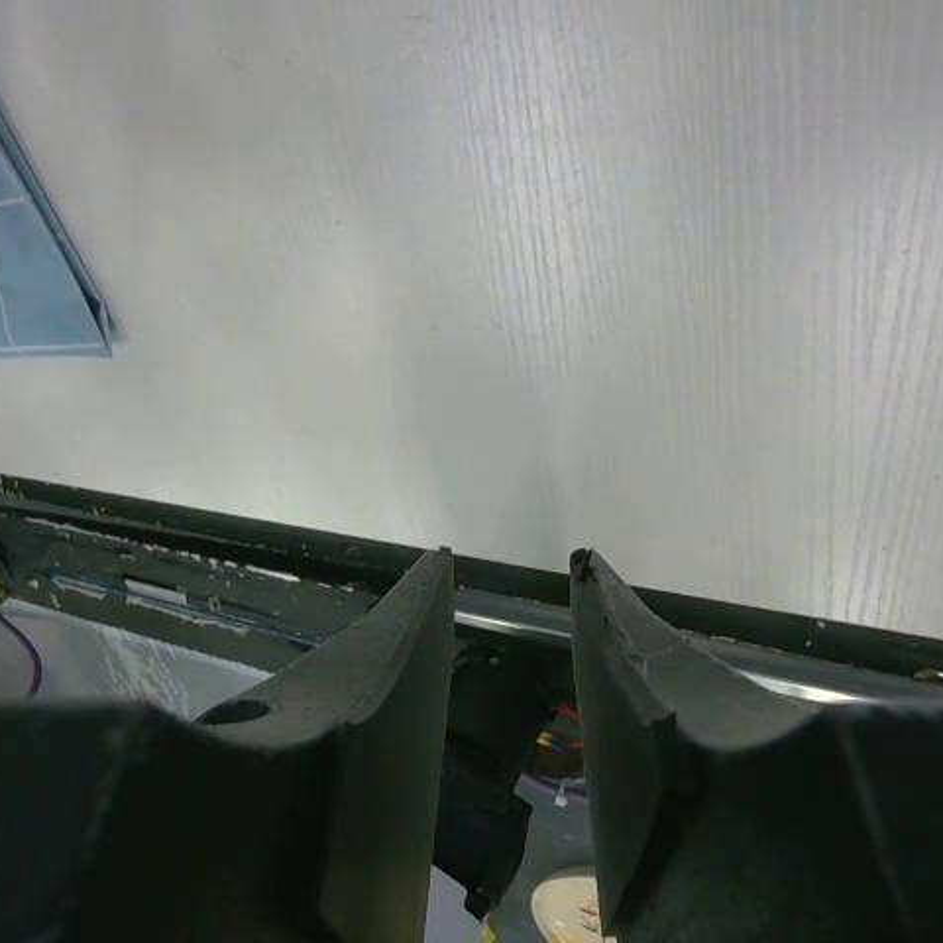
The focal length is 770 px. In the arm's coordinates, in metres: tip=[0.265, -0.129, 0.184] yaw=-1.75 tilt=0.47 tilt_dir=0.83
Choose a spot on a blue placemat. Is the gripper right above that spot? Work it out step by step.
Blue placemat: at (16, 295)
Spot straight below the gripper: (703, 256)
Gap right in the image ≈ -0.395 m
Gap up in the image ≈ -0.081 m
Image right, in the arm's axes = (cos(yaw), sin(yaw)) = (cos(-1.75), sin(-1.75)) = (-0.178, -0.984)
Image up, in the arm's axes = (-sin(yaw), cos(yaw)) = (0.984, -0.178)
Move = gap right * image right + gap up * image up = -0.395 * (-0.178, -0.984) + (-0.081) * (0.984, -0.178) = (-0.009, 0.403) m
New position = tip + move = (0.265, -0.129) + (-0.009, 0.403) = (0.256, 0.274) m
Distance to move = sqrt((-0.009)^2 + 0.403^2) = 0.403 m
Lined up (within 0.02 m)? 0.403 >= 0.02, so no
